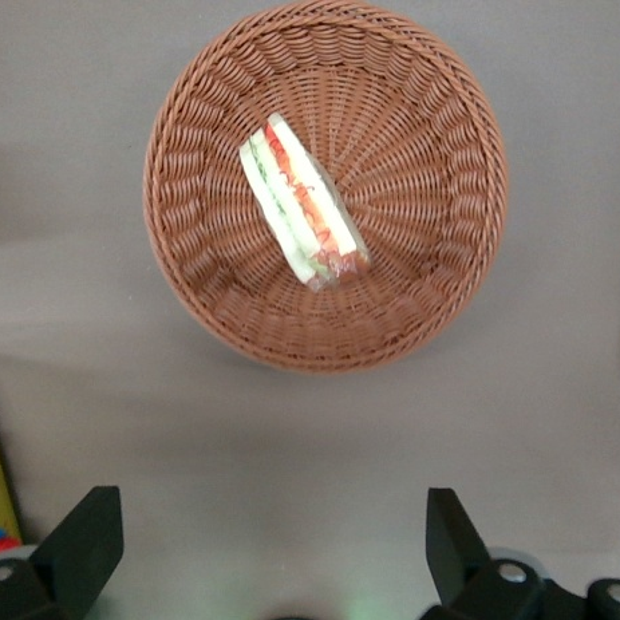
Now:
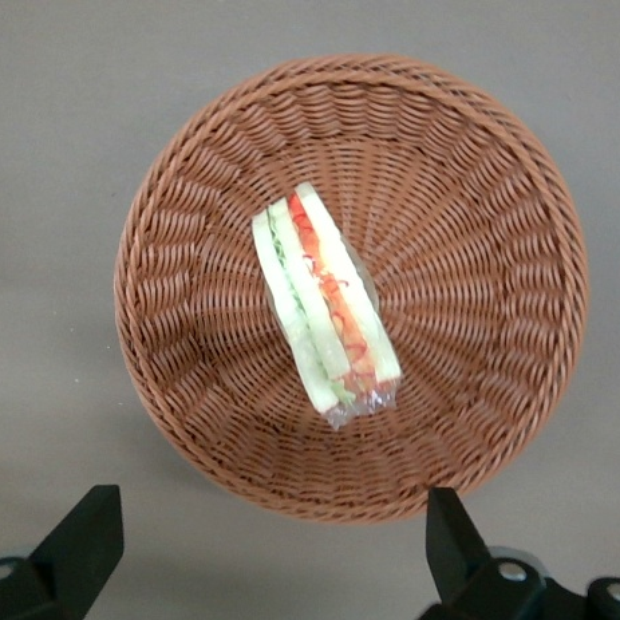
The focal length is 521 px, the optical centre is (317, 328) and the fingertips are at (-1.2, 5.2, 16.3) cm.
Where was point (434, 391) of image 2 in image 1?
[404, 264]
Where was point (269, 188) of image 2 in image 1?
[248, 121]
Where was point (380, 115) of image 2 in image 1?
[325, 47]
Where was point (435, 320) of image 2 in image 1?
[395, 207]
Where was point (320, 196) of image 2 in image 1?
[288, 121]
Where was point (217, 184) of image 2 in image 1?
[207, 125]
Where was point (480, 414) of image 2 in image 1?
[440, 275]
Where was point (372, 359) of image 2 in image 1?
[336, 239]
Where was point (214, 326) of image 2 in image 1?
[225, 238]
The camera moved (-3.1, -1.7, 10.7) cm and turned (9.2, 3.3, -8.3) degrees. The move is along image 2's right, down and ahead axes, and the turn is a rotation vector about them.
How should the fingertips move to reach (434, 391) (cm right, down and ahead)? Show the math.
Same point in image 1: (404, 264)
Lens distortion: small
Without the rotation = (404, 264) rotated by (-9.2, -3.3, 8.3) degrees = (375, 359)
Parallax in x = 375 - 434 = -59 px
Pixels from centre = 375 - 317 = 58 px
Depth = (focal length * move right - pixels from centre * move ahead) / parallax = (521 * (-3.1) - 58 * 10.7) / (-59) = (-1615.1 - 620.6) / (-59) = -2235.7 / (-59) = 37.9 cm
Right of the camera = (x - centre x) * depth / focal length = (434 - 317) * 37.9 / 521 = 8.5 cm
Down from the camera = (y - centre y) * depth / focal length = (391 - 328) * 37.9 / 521 = 4.6 cm
Offset = (right, down, depth) - fingertips = (8.5, 4.6, 37.9) - (-1.2, 5.2, 16.3) = (9.7, -0.6, 21.6) cm
Between the fingers? no
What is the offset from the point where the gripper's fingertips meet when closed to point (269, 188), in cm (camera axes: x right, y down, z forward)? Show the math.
Same point in image 1: (248, 121)
Lens distortion: small
Without the rotation = (248, 121) rotated by (-9.2, -3.3, 8.3) degrees = (245, 202)
Parallax in x = 245 - 269 = -24 px
Pixels from centre = 245 - 317 = -72 px
Depth = (focal length * move right - pixels from centre * move ahead) / parallax = (521 * (-3.1) - (-72) * 10.7) / (-24) = (-1615.1 - (-770.4)) / (-24) = -844.7 / (-24) = 35.2 cm
Right of the camera = (x - centre x) * depth / focal length = (269 - 317) * 35.2 / 521 = -3.2 cm
Down from the camera = (y - centre y) * depth / focal length = (188 - 328) * 35.2 / 521 = -9.5 cm
Offset = (right, down, depth) - fingertips = (-3.2, -9.5, 35.2) - (-1.2, 5.2, 16.3) = (-2.0, -14.7, 18.9) cm
Between the fingers? no
